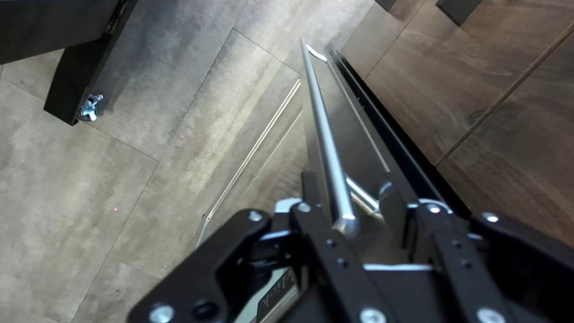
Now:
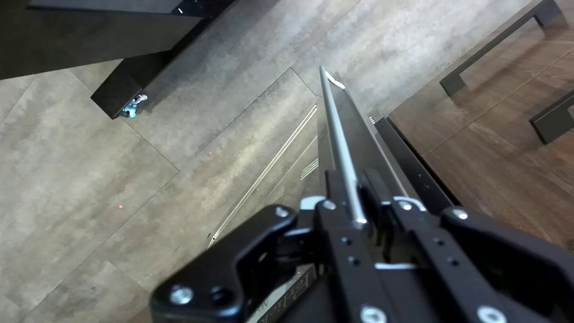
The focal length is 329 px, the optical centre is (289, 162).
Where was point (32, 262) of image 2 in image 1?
[54, 280]
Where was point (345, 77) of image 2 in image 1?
[290, 23]
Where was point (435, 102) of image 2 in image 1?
[377, 21]
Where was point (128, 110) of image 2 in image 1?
[87, 113]
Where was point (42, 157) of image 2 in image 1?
[28, 181]
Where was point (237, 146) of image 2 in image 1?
[205, 123]
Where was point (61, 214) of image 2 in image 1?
[64, 230]
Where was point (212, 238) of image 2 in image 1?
[207, 219]
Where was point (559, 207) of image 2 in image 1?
[465, 84]
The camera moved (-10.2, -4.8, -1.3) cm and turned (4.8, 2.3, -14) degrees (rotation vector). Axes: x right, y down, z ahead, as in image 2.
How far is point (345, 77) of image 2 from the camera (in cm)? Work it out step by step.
Same point in image 1: (290, 23)
Lens distortion: small
With the camera's turn undone = (290, 23) rotated by (-4.8, -2.3, 14) degrees = (306, 57)
Shift in x = 306 - 345 = -39 px
Pixels from centre = 306 - 289 = 17 px
Depth = (focal length * move right - pixels from centre * move ahead) / shift = (329 * (-10.2) - 17 * (-1.3)) / (-39) = (-3355.8 - (-22.1)) / (-39) = -3333.7 / (-39) = 85.5 cm
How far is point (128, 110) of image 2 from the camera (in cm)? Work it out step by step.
Same point in image 1: (87, 113)
Lens distortion: small
With the camera's turn undone = (87, 113) rotated by (-4.8, -2.3, 14) degrees = (87, 90)
Shift in x = 87 - 128 = -41 px
Pixels from centre = 87 - 289 = -202 px
Depth = (focal length * move right - pixels from centre * move ahead) / shift = (329 * (-10.2) - (-202) * (-1.3)) / (-41) = (-3355.8 - 262.6) / (-41) = -3618.4 / (-41) = 88.3 cm
